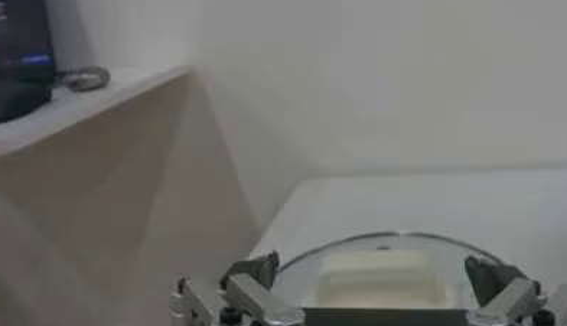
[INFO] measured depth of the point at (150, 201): 892 mm
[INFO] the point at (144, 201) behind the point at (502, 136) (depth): 267 mm
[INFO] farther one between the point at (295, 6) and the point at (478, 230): The point at (295, 6)
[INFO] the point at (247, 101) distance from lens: 751 mm
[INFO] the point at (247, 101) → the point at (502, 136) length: 385 mm
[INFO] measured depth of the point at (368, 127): 695 mm
